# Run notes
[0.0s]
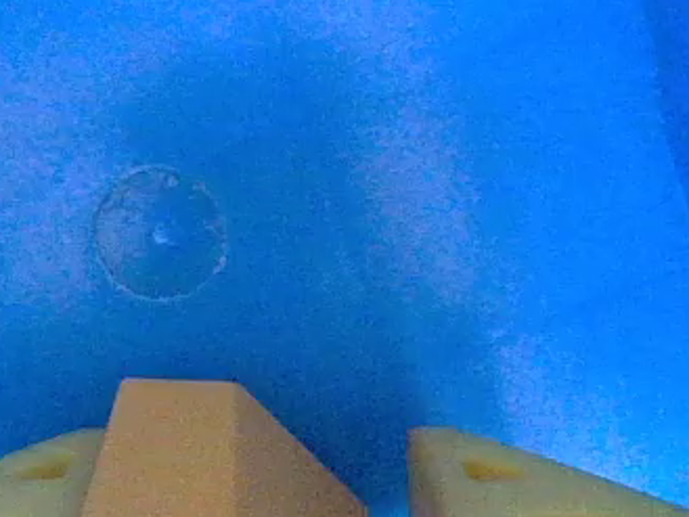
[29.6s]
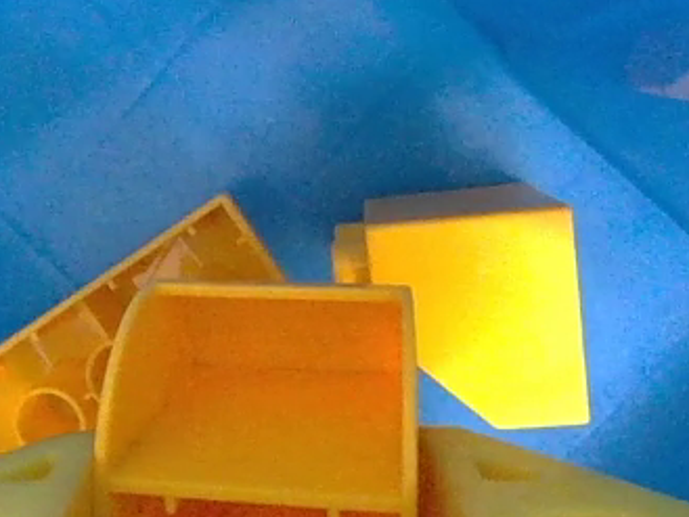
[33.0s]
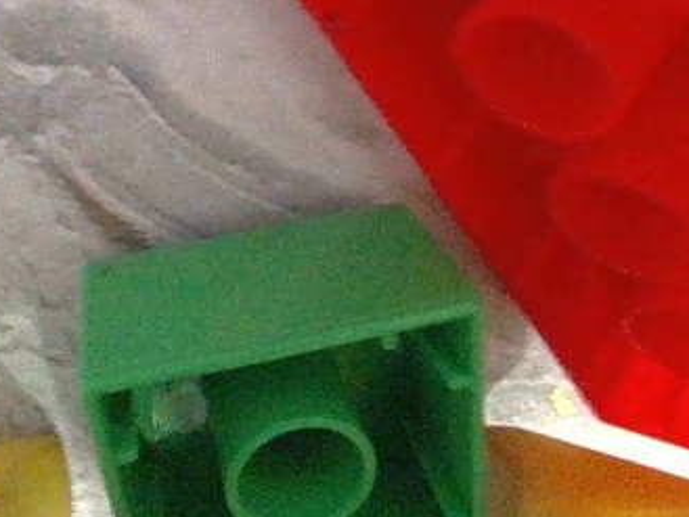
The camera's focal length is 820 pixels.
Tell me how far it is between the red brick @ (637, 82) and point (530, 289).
Around 2.8 centimetres.
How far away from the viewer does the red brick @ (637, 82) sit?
Estimated at 5.7 centimetres.
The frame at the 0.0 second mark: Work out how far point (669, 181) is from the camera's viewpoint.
Maybe 10.3 centimetres.
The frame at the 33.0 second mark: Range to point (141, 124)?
That's 7.5 centimetres.
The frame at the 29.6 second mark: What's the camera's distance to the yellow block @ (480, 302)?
Estimated at 12.1 centimetres.
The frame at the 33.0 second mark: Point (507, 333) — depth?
Around 9.9 centimetres.
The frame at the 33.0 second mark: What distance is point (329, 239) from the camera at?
I'd estimate 7.9 centimetres.
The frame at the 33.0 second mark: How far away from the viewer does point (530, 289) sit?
Depth: 8.1 centimetres.
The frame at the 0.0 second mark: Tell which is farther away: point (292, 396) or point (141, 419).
I'd go with point (292, 396).
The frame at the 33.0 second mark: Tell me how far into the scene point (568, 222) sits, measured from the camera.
Close to 7.1 centimetres.
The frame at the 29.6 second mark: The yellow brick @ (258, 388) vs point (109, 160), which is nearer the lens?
The yellow brick @ (258, 388) is closer to the camera.
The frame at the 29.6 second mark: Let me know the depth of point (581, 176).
I'd estimate 14.9 centimetres.
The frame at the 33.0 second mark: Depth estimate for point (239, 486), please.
I'd say 7.5 centimetres.
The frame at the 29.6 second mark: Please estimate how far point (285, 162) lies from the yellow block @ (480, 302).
Best guess: 4.7 centimetres.
